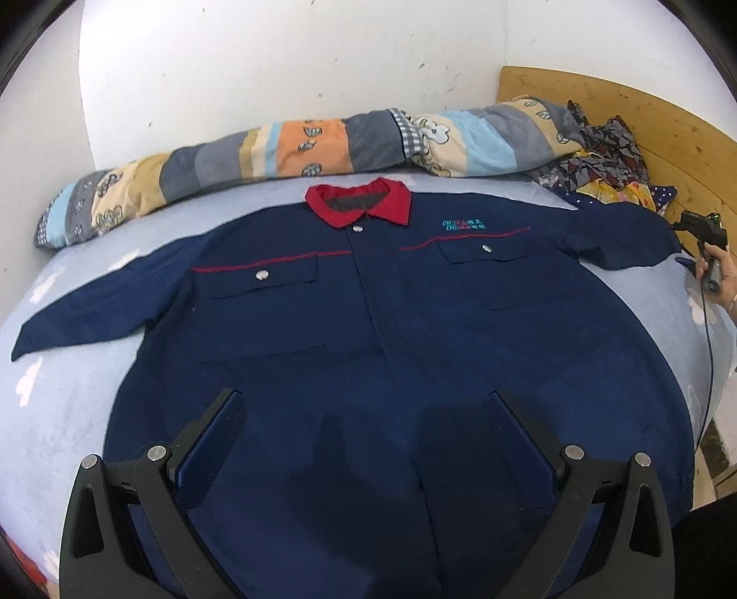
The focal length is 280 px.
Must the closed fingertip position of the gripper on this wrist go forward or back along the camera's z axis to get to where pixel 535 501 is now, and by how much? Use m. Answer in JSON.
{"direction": "back", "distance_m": 0.071}

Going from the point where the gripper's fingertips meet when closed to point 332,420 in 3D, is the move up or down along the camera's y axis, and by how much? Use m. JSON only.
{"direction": "down", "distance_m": 0.041}

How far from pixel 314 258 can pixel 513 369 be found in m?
0.24

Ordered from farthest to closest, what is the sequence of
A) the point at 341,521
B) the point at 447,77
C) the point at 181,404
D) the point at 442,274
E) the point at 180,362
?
1. the point at 447,77
2. the point at 442,274
3. the point at 180,362
4. the point at 181,404
5. the point at 341,521

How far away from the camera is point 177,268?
315 mm

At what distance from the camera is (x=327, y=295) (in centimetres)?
27.9

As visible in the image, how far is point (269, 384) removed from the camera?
204 mm

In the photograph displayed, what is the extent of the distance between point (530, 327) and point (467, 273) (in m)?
0.10

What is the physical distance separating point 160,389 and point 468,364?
262 mm

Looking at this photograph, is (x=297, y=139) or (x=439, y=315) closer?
(x=439, y=315)

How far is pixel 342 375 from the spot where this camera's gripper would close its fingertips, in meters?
0.08

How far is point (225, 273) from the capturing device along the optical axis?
0.31m

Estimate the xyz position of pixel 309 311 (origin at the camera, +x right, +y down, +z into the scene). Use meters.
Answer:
(-0.054, 0.001, 0.262)

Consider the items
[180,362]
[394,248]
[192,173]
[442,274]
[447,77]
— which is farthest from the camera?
[447,77]

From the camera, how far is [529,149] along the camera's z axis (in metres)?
0.54

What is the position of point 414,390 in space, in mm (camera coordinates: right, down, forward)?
(34, 59, 197)

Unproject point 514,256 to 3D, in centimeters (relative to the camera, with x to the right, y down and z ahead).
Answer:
(18.7, -6.8, 32.2)

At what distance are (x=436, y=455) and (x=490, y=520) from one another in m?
0.06

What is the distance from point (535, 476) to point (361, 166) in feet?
2.13

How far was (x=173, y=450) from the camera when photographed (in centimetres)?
6.3

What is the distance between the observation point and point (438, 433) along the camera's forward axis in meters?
0.17

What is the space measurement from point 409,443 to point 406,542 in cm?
6.6

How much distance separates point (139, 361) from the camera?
0.672 feet

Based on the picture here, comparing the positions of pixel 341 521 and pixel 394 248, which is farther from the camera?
pixel 394 248

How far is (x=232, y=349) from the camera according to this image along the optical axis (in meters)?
0.23

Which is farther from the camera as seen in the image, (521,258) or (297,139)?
(297,139)

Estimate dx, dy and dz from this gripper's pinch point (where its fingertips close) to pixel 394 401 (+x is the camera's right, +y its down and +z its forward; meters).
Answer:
(0.019, 0.029, 0.062)
